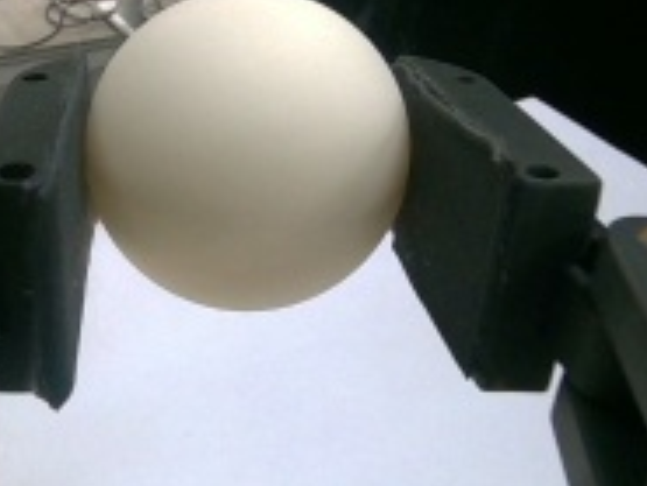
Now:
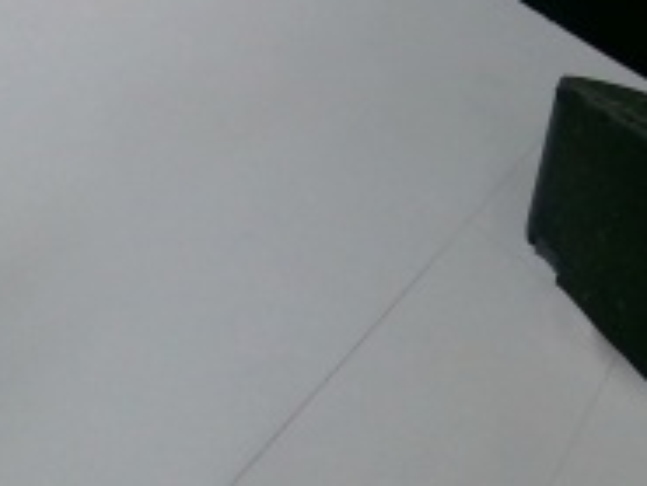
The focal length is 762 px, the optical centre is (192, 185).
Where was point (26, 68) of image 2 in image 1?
hidden
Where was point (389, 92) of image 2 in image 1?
hidden
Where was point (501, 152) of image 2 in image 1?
out of view
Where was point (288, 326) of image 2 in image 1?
out of view
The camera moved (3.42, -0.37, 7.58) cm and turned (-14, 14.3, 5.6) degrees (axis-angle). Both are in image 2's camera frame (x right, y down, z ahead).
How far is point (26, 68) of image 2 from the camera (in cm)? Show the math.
In image 1: hidden, so can't triangulate
Estimated depth ~ 39.3 cm
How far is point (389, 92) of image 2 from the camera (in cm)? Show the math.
In image 1: hidden, so can't triangulate
Estimated depth ~ 45.9 cm
